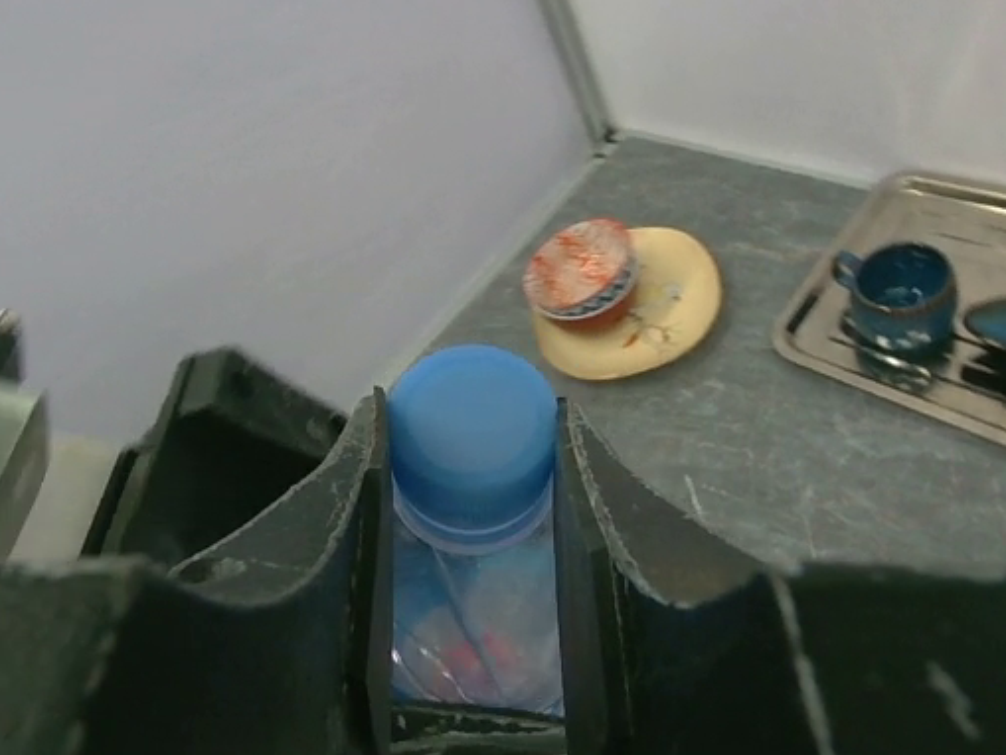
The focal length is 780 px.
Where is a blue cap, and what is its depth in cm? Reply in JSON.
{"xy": [471, 408], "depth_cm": 14.0}
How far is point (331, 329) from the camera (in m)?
0.888
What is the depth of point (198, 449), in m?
0.205
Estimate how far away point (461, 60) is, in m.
0.887
